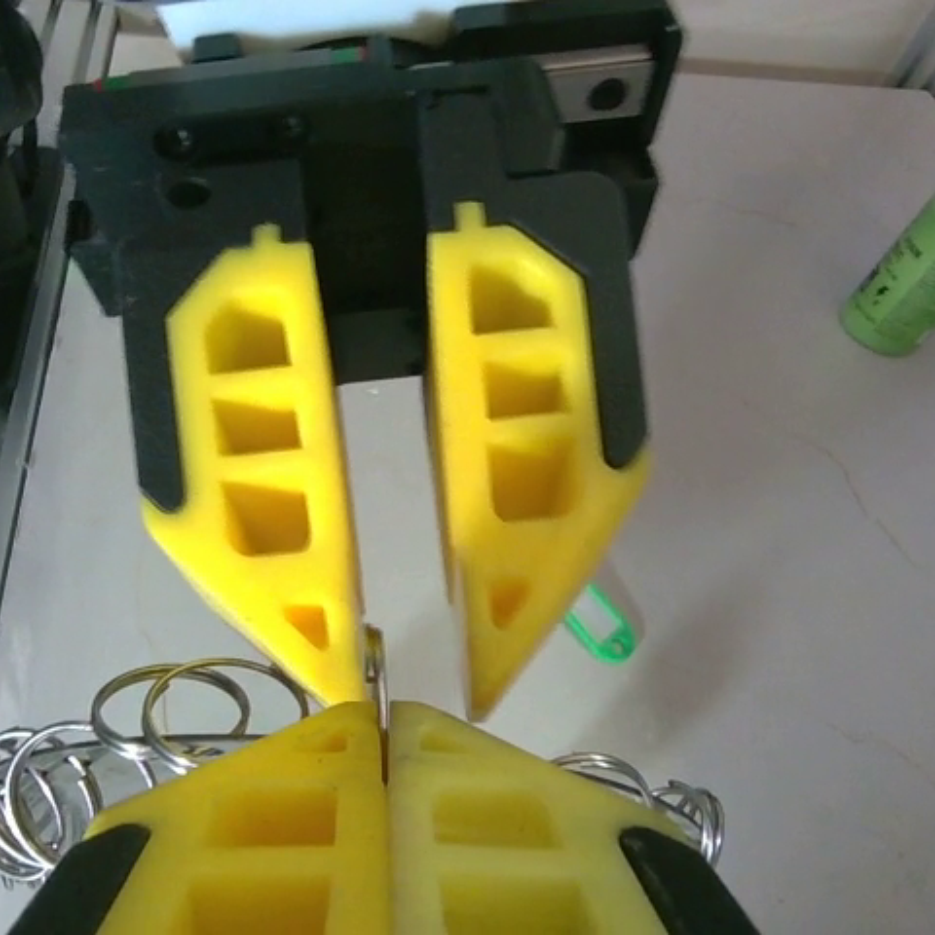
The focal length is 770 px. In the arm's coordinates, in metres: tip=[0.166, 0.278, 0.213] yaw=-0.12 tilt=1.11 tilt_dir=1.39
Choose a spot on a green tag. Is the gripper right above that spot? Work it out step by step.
Green tag: at (597, 628)
Where the gripper would land: (299, 923)
Offset right in the image ≈ 0.119 m
Offset up in the image ≈ 0.112 m
Image right, in the arm's axes = (cos(yaw), sin(yaw)) = (cos(-0.12), sin(-0.12)) = (0.993, -0.120)
Image up, in the arm's axes = (-sin(yaw), cos(yaw)) = (0.120, 0.993)
Move = offset right × image right + offset up × image up = 0.119 × (0.993, -0.120) + 0.112 × (0.120, 0.993) = (0.132, 0.097) m
Goal = tip + move = (0.166, 0.278) + (0.132, 0.097) = (0.298, 0.375) m
Distance to move = √(0.132² + 0.097²) = 0.164 m
Lined up (within 0.02 m)? 0.164 ≥ 0.02, so no
